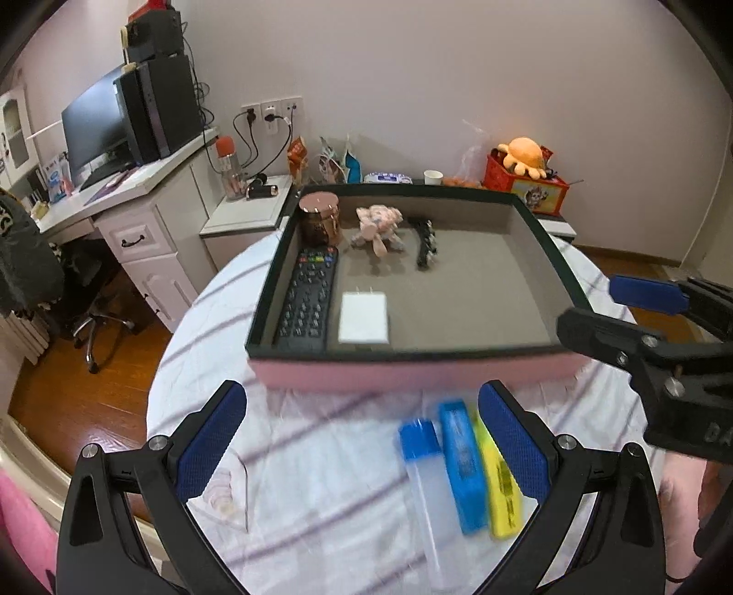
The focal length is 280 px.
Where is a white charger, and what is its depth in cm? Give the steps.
Location: (364, 318)
Edge pixels: (339, 317), (388, 317)
Size in pixels = 388 − 339 = 49 px
Actual size ≈ 3.9 cm
Distance from the camera = focal length × actual size ÷ size in pixels = 280 × 3.9 ÷ 49 = 22.3 cm
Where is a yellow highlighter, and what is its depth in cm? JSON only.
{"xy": [501, 494], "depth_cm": 14.1}
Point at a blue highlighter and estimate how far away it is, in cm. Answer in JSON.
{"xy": [462, 462], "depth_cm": 16.0}
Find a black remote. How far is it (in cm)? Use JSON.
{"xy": [308, 302], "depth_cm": 24.9}
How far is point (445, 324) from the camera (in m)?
0.248
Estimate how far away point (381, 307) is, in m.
0.233
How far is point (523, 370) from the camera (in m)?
0.185
